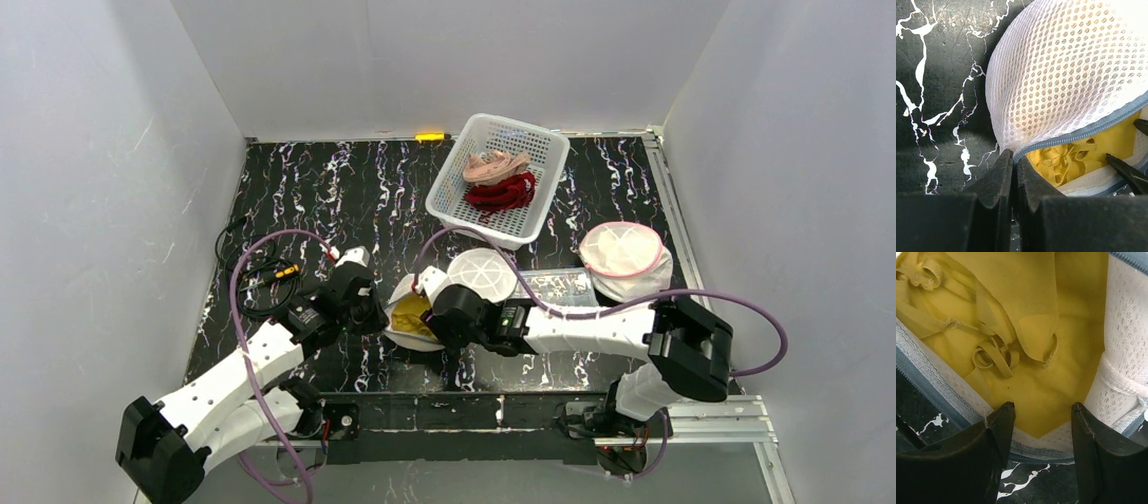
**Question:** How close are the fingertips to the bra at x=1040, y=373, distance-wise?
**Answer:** 0.9 in

